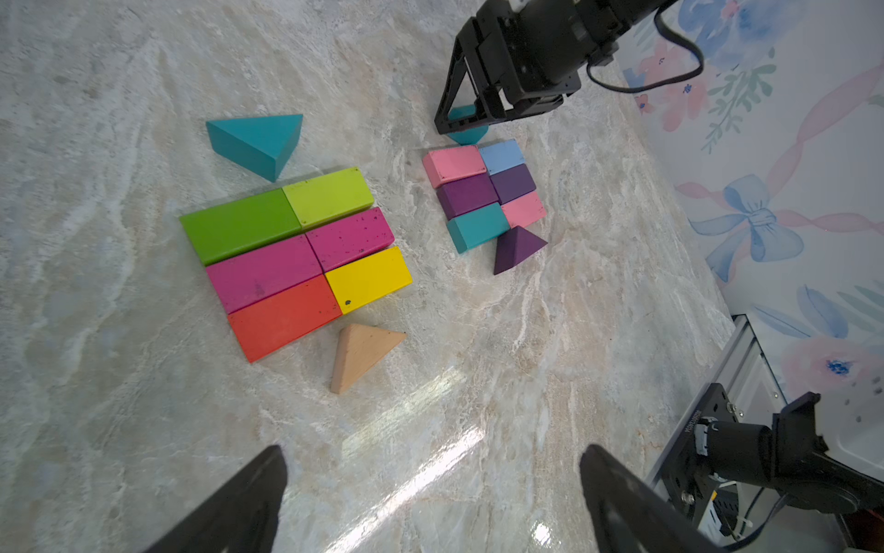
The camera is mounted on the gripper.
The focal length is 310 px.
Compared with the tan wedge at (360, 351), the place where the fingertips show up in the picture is lower.
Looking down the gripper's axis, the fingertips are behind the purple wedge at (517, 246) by 210 millimetres.
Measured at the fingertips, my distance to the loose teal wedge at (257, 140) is 202 millimetres.
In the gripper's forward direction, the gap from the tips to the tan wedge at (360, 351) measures 95 millimetres.
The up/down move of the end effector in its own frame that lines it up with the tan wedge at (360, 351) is 39 millimetres down.
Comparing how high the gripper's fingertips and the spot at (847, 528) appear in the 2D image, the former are higher.
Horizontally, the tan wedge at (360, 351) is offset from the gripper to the left.
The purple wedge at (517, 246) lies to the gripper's right.
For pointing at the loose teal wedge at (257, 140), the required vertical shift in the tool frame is up.
